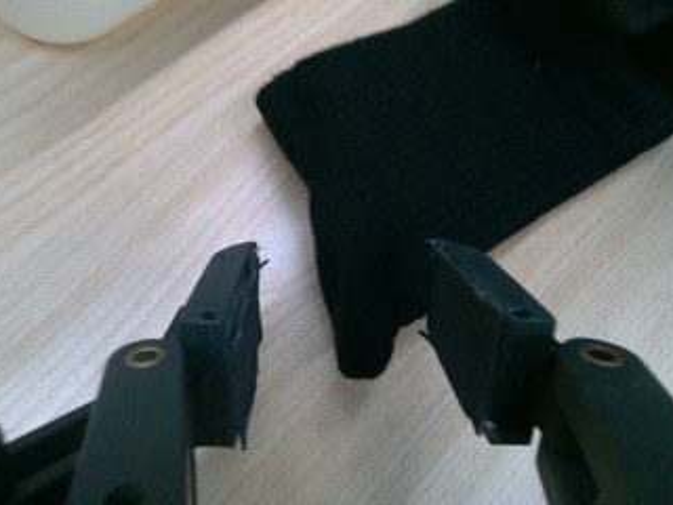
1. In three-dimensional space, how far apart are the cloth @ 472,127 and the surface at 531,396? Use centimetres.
Approximately 10.5 cm
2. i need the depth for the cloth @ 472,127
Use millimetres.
Approximately 157 mm
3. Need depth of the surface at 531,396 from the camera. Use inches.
Approximately 3.0 in
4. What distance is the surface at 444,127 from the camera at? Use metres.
Approximately 0.154 m
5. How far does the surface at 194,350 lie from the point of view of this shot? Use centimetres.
Approximately 7.2 cm
